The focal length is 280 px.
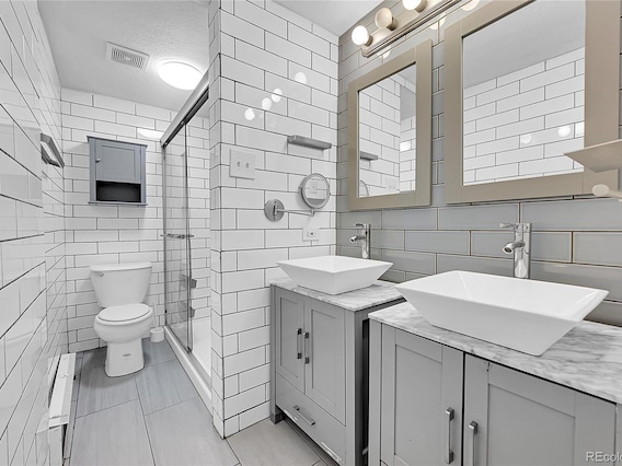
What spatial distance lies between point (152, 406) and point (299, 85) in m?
2.32

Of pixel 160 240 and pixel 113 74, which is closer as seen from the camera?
pixel 113 74

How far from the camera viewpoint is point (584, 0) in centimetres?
103

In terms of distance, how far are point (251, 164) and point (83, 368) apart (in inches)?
88.7

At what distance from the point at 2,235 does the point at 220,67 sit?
127 cm

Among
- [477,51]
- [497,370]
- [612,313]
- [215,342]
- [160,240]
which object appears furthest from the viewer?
[160,240]

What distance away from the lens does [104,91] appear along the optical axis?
256 centimetres

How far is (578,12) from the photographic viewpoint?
1047 millimetres

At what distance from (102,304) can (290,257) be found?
74.5 inches

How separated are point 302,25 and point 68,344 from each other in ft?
10.7

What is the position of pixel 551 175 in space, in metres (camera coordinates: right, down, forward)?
(0.94, -0.23, 1.11)

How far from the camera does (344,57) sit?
201 cm

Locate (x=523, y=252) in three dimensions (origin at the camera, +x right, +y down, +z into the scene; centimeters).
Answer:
(85, 8, 112)

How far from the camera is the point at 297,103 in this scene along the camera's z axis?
1.83 metres

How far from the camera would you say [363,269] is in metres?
1.38

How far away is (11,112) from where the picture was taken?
2.53 ft

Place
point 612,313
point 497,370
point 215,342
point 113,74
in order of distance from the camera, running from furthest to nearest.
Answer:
point 113,74 > point 215,342 > point 612,313 > point 497,370

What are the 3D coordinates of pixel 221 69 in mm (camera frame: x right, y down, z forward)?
(-490, -897, 1513)

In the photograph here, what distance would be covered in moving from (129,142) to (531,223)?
3.21 m

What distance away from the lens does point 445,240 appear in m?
1.45

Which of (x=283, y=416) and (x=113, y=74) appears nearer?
(x=283, y=416)

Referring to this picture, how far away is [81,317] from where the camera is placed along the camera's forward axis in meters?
2.56

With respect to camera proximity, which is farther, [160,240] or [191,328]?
[160,240]
